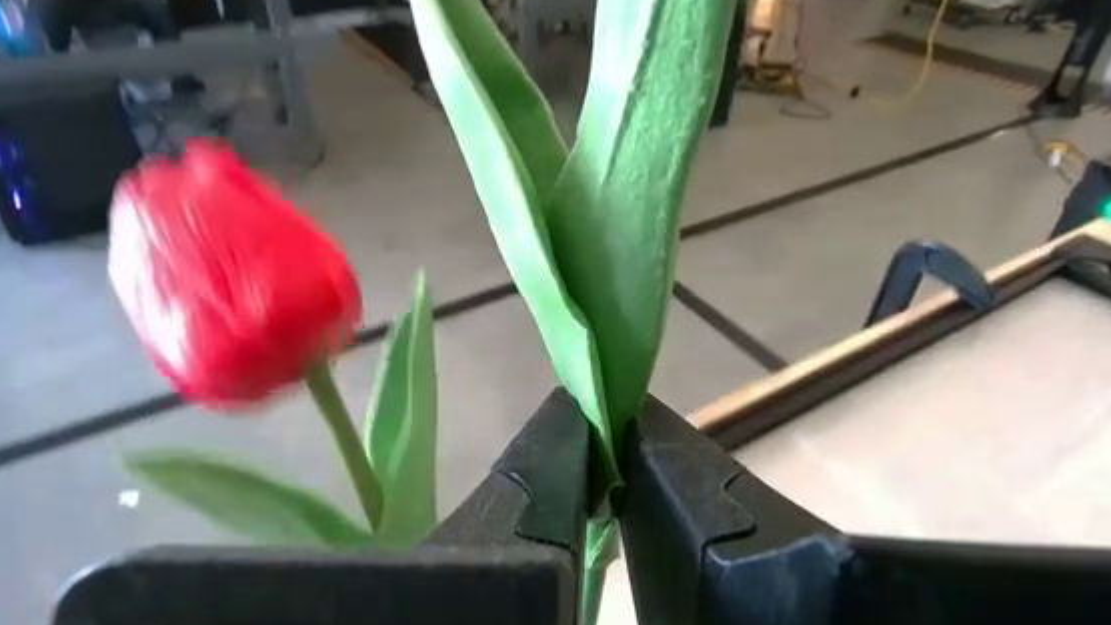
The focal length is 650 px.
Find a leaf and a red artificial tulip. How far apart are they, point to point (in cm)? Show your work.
Leaf: at (603, 181), depth ≈ 8.6 cm
Red artificial tulip: at (233, 277), depth ≈ 10.2 cm
Gap across the image ≈ 5.8 cm
Depth gap = 10.2 - 8.6 = 1.6 cm
Total distance = √(gap across the image² + depth gap²) = √(5.8² + 1.6²) = 6.0 cm
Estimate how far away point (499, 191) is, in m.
0.090
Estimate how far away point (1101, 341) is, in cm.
56.7
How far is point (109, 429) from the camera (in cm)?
159.7
